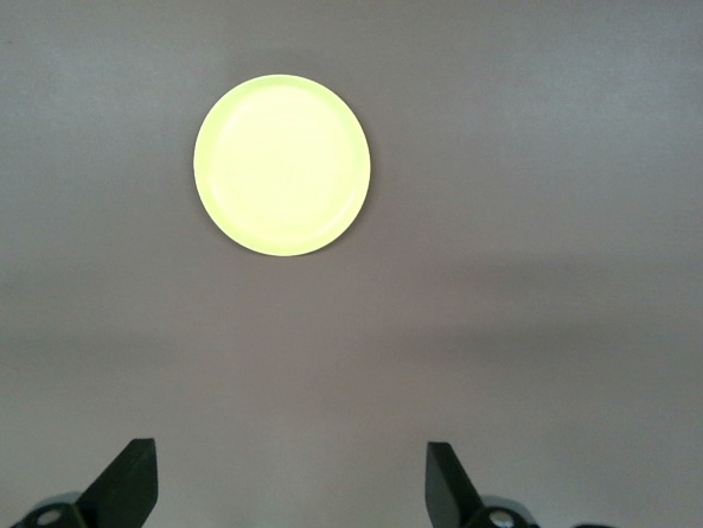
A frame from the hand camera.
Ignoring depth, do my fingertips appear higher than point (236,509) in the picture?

Yes.

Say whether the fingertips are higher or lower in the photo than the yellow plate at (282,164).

Lower.

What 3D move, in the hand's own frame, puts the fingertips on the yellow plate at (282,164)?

1.3 inches to the left, 6.0 inches up, 13.8 inches forward.

